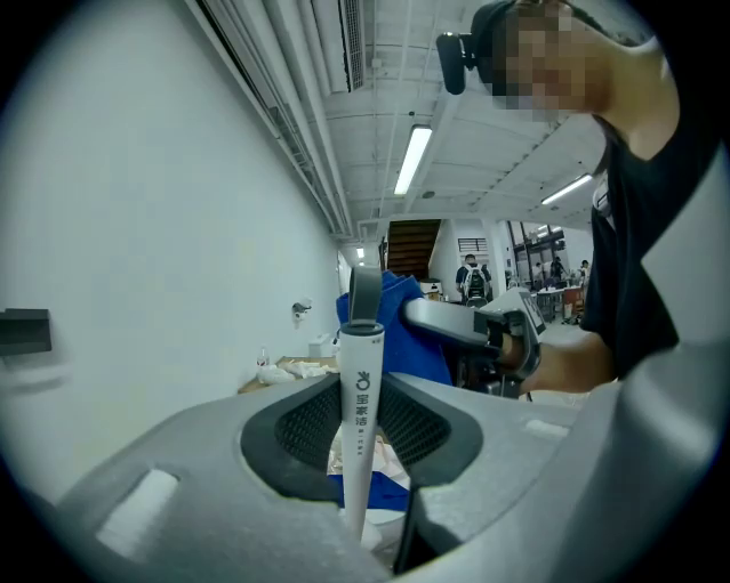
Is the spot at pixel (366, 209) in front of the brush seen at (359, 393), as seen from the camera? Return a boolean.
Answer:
false
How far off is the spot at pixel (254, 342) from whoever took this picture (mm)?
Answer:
973 mm
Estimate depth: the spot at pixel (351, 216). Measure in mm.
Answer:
3480 mm
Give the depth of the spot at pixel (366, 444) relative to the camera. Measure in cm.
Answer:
10 cm
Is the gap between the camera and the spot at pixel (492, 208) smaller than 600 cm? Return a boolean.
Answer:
true
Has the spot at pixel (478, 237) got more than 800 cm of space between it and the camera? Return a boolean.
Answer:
false
